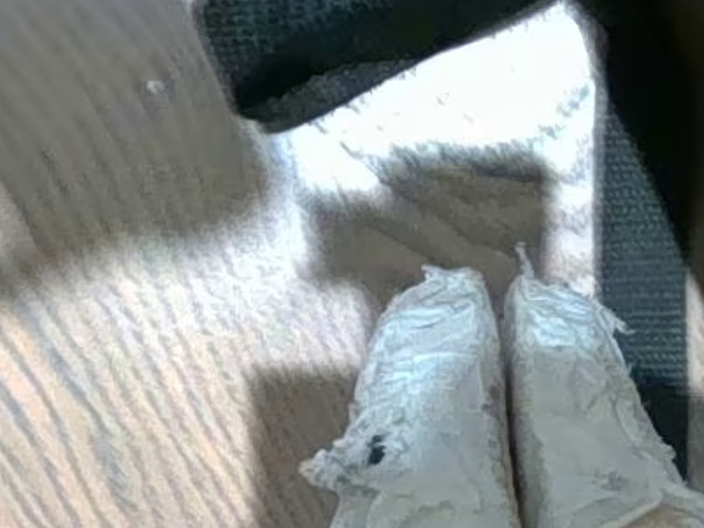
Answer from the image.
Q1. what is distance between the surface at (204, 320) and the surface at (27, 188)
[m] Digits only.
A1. 0.062

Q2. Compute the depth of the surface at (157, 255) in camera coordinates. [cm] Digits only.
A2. 32.6

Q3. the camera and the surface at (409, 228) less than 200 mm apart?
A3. No.

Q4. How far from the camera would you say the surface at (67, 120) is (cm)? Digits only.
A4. 32.2

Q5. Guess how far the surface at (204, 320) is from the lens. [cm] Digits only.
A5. 32.8

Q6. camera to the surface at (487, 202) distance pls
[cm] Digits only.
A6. 31.4

